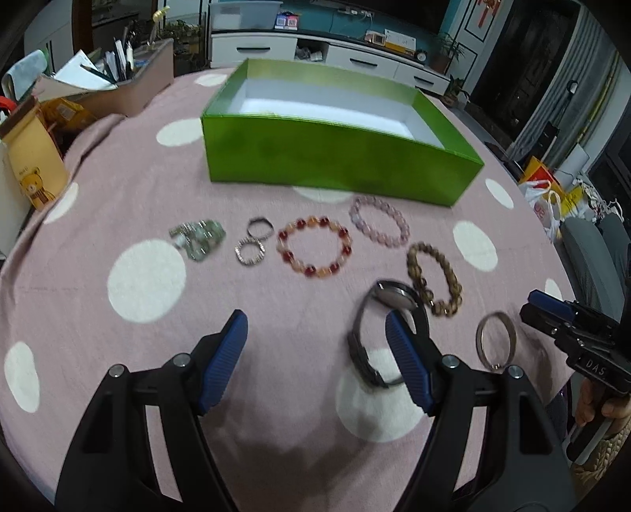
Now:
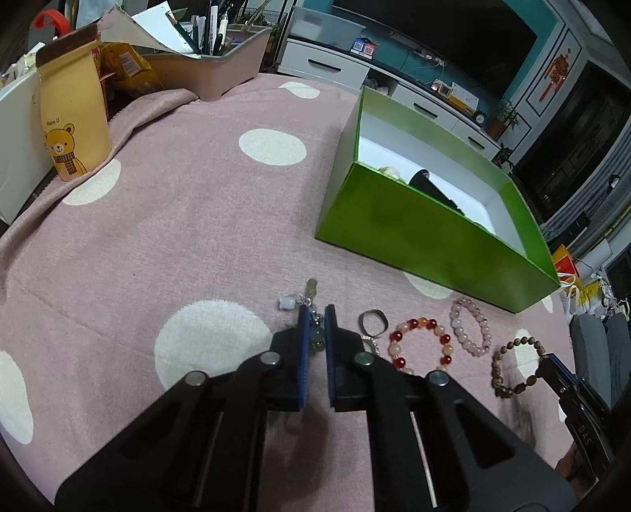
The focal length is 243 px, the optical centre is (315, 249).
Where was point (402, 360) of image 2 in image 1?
[290, 254]
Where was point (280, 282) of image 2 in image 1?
[185, 218]
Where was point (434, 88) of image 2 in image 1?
[368, 39]
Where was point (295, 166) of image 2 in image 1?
[199, 140]
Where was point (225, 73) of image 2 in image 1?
[140, 90]
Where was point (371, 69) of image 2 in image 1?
[299, 39]
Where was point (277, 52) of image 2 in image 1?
[206, 50]
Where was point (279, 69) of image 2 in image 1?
[211, 65]
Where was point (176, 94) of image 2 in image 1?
[107, 120]
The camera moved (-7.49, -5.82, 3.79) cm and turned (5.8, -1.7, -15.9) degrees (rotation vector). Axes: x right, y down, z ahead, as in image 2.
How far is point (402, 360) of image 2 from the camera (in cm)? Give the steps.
In image 1: (290, 254)
Lens distortion: too large to triangulate
Estimated depth ≈ 14.3 cm
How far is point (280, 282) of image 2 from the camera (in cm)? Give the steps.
In image 1: (185, 218)
Lens distortion: too large to triangulate
Estimated depth ≈ 15.4 cm
